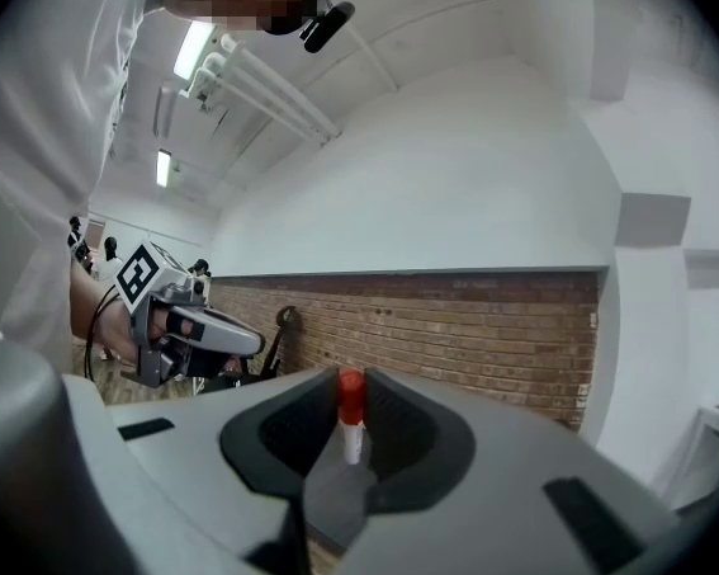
the surface at (501, 359) observed depth = 73.2 cm
the surface at (330, 208) observed depth = 134.9 cm
the surface at (427, 286) observed depth = 99.2 cm
the surface at (368, 334) observed depth = 115.3 cm
the surface at (225, 202) observed depth = 325.1 cm
the surface at (389, 149) observed depth = 111.0 cm
